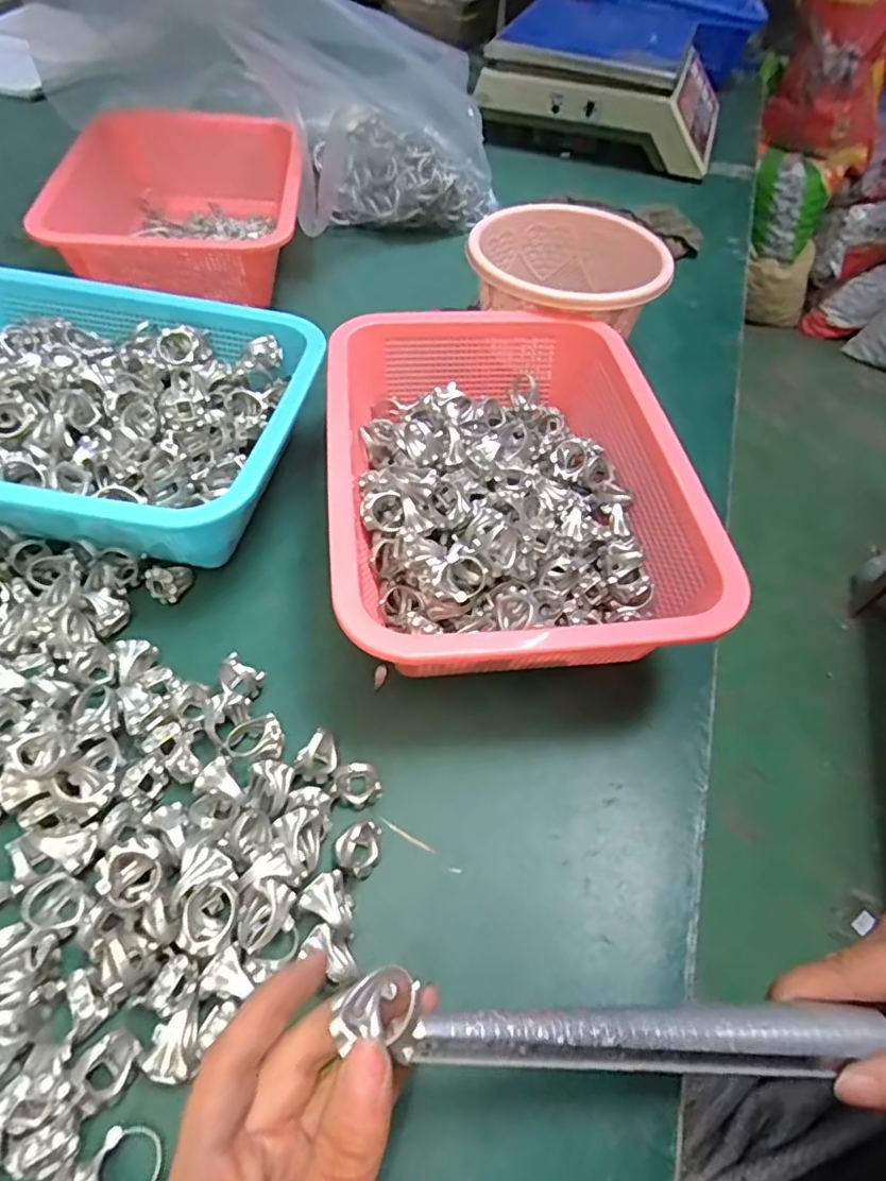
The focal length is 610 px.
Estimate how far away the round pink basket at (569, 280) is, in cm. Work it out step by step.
Opposite edges: (466, 241), (671, 283)
True span: about 16.3 cm
Span in the image = sqrt((671 - 466)^2 + (283 - 241)^2) = 209 px
Distance from the camera = focal length * true span / span in the image = 610 * 16.3 / 209 = 47.6 cm
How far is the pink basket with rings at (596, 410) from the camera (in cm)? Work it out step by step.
Opposite edges: (329, 584), (750, 584)
True span: about 25.3 cm
Span in the image = 750 - 329 = 421 px
Distance from the camera = focal length * true span / span in the image = 610 * 25.3 / 421 = 36.7 cm
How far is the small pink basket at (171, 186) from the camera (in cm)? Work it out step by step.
Opposite edges: (24, 216), (296, 216)
True span: about 23.8 cm
Span in the image = 296 - 24 = 272 px
Distance from the camera = focal length * true span / span in the image = 610 * 23.8 / 272 = 53.4 cm
